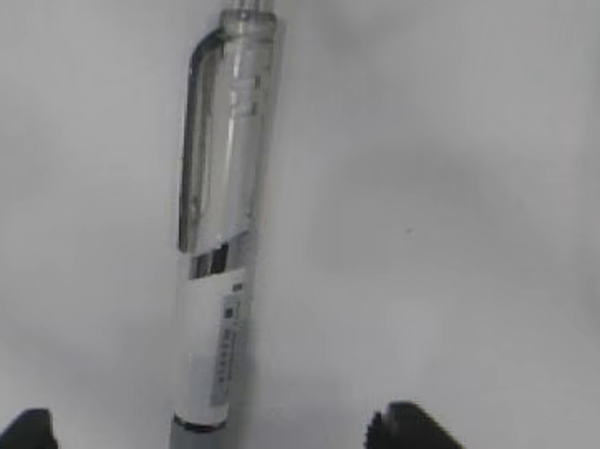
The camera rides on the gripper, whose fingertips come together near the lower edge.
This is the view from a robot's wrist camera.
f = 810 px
Operator: Going by the picture from the wrist, should the gripper shift up or shift down to point at the grey pen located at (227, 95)?
[A] down
[B] up
Robot: [B]
Operator: The grey pen — how far ahead of the fingertips along the approach axis?
[A] 3 cm
[B] 2 cm
[C] 6 cm
Robot: [C]
